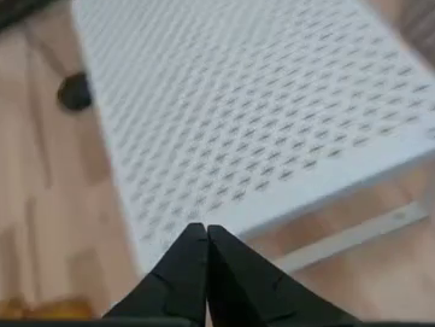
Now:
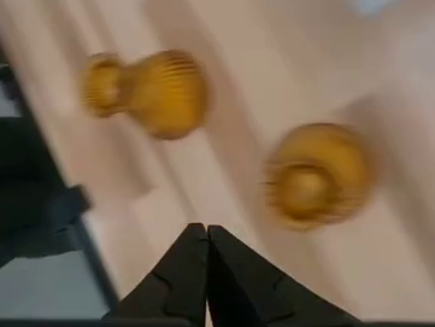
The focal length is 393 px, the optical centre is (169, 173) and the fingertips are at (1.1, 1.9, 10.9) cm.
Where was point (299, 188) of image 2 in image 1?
out of view
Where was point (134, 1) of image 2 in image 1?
[65, 255]
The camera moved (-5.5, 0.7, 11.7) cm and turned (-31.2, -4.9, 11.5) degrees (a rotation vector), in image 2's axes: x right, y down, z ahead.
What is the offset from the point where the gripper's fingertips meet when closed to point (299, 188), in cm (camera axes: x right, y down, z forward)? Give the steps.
Same point in image 1: out of view, so can't triangulate
Depth ≈ 22.0 cm
Right of the camera = (x − centre x) × depth / focal length = (299 − 169) × 22.0 / 393 = 7.3 cm
Down from the camera = (y − centre y) × depth / focal length = (188 − 173) × 22.0 / 393 = 0.8 cm
From the fingertips = (right, down, depth) − fingertips = (7.3, 0.8, 22.0) − (1.1, 1.9, 10.9) = (6.2, -1.1, 11.1) cm
Would closing now pinch that exact spot? no
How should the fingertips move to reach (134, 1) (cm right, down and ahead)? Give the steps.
Same point in image 1: (65, 255)
Lens distortion: small
Corrected for the turn = (65, 255) rotated by (31.2, 4.9, -11.5) degrees = (95, 53)
Shift in y = 53 − 1 = 52 px
Pixels from centre = 53 − 173 = -120 px
Depth = (focal length × move down − pixels from centre × move ahead) / shift = (393 × 0.7 − (-120) × 11.7) / 52 = (275.1 − (-1404)) / 52 = 1679.1 / 52 = 32.3 cm
Right of the camera = (x − centre x) × depth / focal length = (134 − 169) × 32.3 / 393 = -2.9 cm
Down from the camera = (y − centre y) × depth / focal length = (1 − 173) × 32.3 / 393 = -14.1 cm
From the fingertips = (right, down, depth) − fingertips = (-2.9, -14.1, 32.3) − (1.1, 1.9, 10.9) = (-4.0, -16.0, 21.4) cm
Would closing now pinch that exact spot? no
